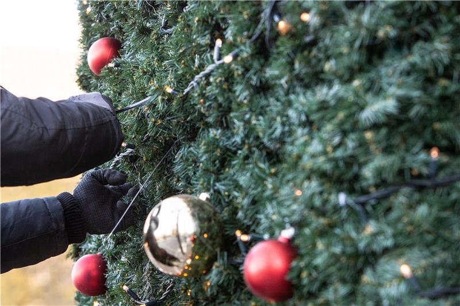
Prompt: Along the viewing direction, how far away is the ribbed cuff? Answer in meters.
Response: Around 1.37 meters.

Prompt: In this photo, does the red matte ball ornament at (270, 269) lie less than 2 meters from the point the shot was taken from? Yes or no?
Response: Yes.

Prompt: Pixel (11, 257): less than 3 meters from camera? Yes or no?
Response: Yes.

